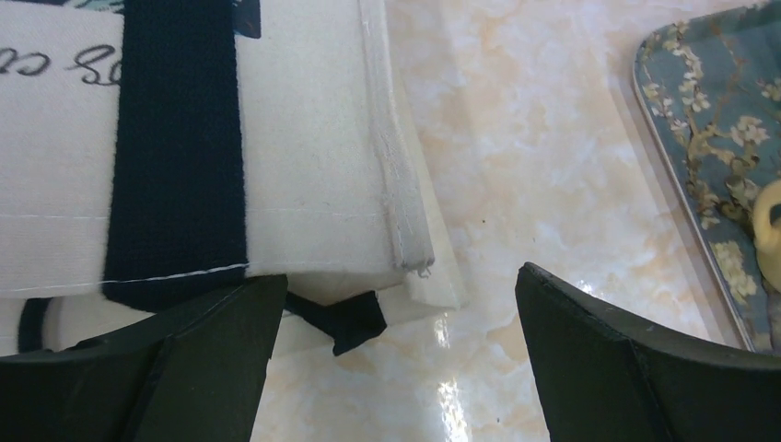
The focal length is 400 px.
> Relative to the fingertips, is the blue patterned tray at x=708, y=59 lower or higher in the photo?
Higher
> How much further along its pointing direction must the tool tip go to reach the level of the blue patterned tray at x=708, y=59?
About 0.216 m
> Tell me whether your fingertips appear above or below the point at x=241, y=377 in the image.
Above
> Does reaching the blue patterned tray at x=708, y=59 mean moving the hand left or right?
Right
